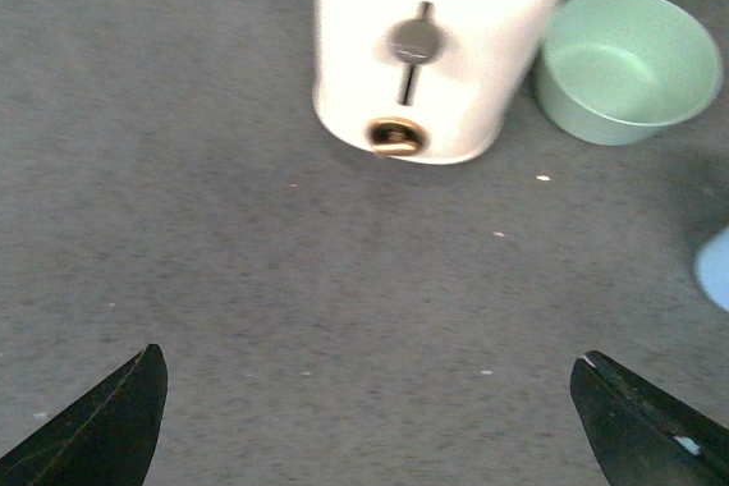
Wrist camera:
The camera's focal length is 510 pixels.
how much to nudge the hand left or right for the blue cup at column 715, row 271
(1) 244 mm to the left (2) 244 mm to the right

2

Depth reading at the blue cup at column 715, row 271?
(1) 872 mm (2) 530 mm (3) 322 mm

3

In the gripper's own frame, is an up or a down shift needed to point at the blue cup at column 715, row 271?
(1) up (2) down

2

